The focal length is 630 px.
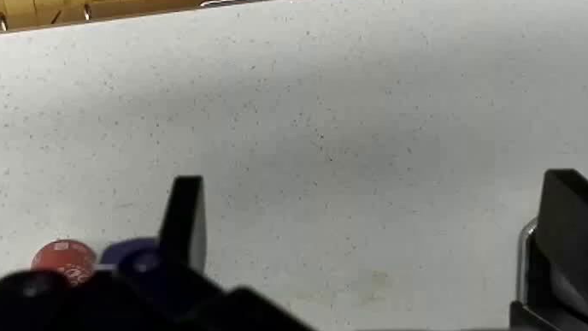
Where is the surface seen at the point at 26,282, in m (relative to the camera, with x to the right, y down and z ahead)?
(-0.045, 0.020, 0.104)

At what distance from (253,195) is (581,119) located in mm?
344

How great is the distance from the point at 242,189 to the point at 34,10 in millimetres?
905

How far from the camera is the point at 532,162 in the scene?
0.647 meters

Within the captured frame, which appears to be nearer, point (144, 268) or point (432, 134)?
point (144, 268)

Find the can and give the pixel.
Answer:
(63, 257)

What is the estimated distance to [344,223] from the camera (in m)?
0.603

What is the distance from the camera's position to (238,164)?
1.801 ft

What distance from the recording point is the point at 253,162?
0.552 m

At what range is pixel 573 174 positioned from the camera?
158 mm

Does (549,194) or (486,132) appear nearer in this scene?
(549,194)

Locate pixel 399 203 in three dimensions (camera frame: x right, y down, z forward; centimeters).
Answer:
(10.1, 3.6, 61.4)

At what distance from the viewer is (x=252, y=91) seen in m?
0.530

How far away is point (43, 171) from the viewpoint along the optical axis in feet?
1.633

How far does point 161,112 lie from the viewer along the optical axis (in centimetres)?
51.1

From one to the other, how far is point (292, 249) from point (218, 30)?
218mm

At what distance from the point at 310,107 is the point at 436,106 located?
0.124 meters

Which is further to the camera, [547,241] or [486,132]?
[486,132]
